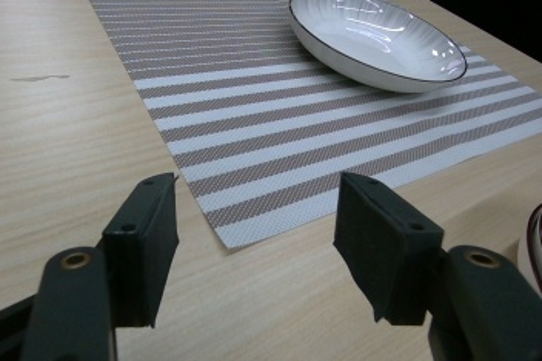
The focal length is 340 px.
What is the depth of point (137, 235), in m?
0.070
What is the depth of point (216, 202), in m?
0.189
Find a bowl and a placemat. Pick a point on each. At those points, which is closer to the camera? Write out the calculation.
Bowl: pixel (361, 33), depth: about 38.3 cm
Placemat: pixel (270, 124), depth: about 24.6 cm
Compare the depths: 24.6 < 38.3
Closer to the camera: placemat
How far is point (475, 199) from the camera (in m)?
0.239
